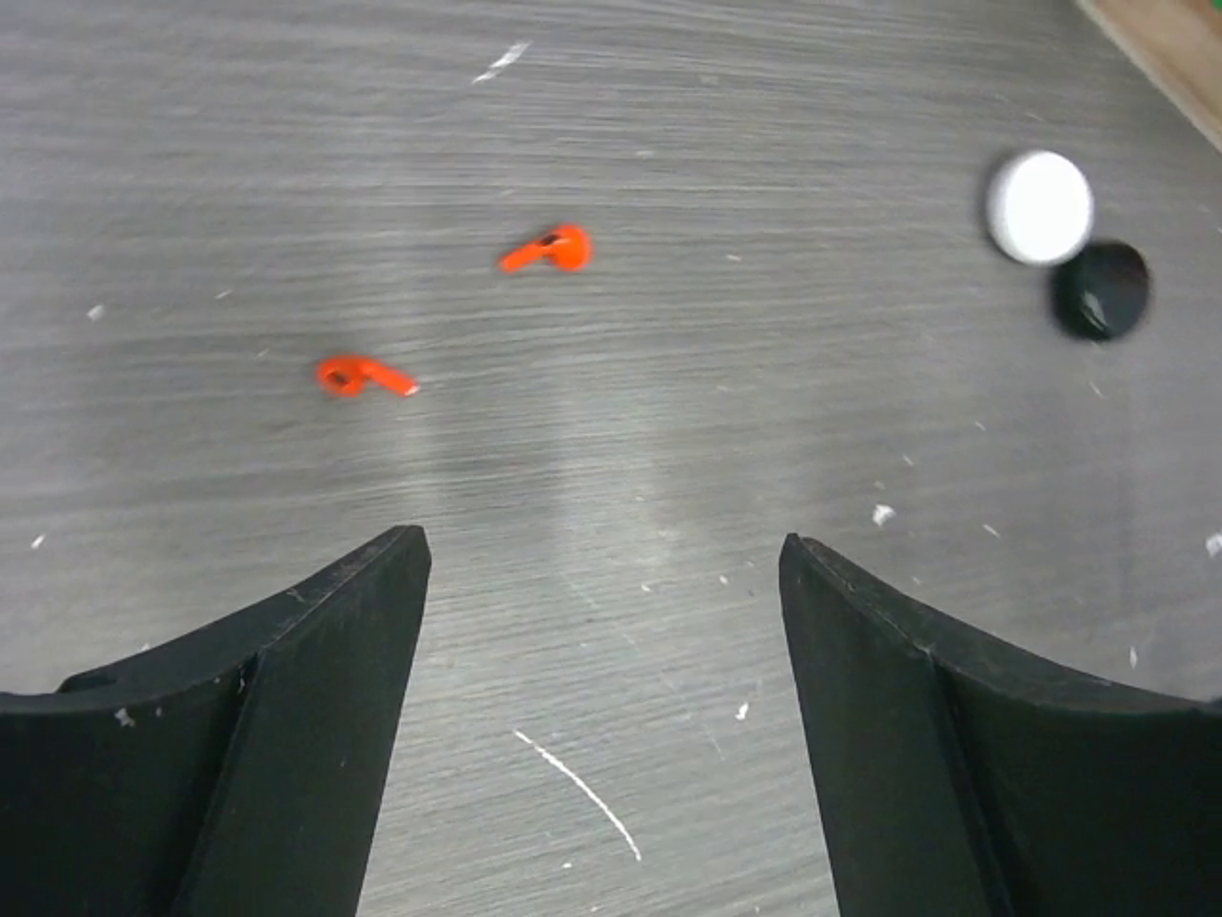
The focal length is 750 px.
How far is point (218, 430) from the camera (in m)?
0.243
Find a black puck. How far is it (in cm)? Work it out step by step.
Position in the image: (1100, 287)
Opposite edges: (1053, 290), (1150, 290)
Size in the image = 1150 − 1053 = 97 px
Real size ≈ 4.6 cm
Depth = focal length × real size / size in the image = 750 × 4.6 / 97 = 35.6 cm
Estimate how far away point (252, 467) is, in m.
0.247
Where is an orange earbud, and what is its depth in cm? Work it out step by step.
Position in the image: (566, 247)
Opposite edges: (517, 248), (590, 246)
Size in the image = √((590 − 517)² + (248 − 246)²) = 73 px
Real size ≈ 2.6 cm
Depth = focal length × real size / size in the image = 750 × 2.6 / 73 = 26.7 cm
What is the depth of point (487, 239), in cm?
26.9
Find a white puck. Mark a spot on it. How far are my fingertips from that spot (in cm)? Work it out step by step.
Where the fingertips would meet: at (600, 546), depth ≈ 14.9 cm
White puck: at (1041, 201), depth ≈ 33.3 cm
Forward = object depth − fingertip depth = 33.3 − 14.9 = 18.4 cm
Right of the fingertips ≈ 19.6 cm
Down from the fingertips ≈ -13.4 cm
Straight-line distance = √(forward² + right² + down²) = √(18.4² + 19.6² + (-13.4)²) = 30.0 cm
